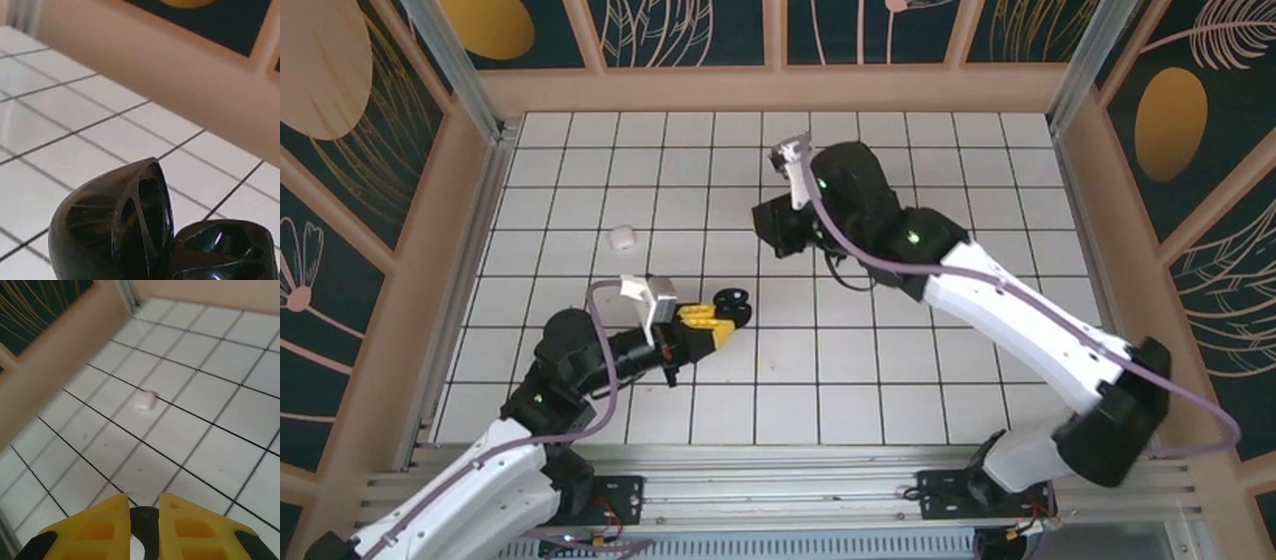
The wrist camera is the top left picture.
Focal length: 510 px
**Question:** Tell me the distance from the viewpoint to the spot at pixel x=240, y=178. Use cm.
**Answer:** 66.8 cm.

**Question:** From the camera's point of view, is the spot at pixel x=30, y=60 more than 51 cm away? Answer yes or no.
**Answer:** yes

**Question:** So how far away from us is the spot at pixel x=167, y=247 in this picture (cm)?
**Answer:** That's 9.8 cm.

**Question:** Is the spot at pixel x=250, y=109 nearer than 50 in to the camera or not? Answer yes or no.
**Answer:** yes

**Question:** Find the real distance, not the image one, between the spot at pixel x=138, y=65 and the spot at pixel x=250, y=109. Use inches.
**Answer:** Around 8.2 in, point to point.

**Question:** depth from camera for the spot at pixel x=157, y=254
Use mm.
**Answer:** It's about 93 mm away.

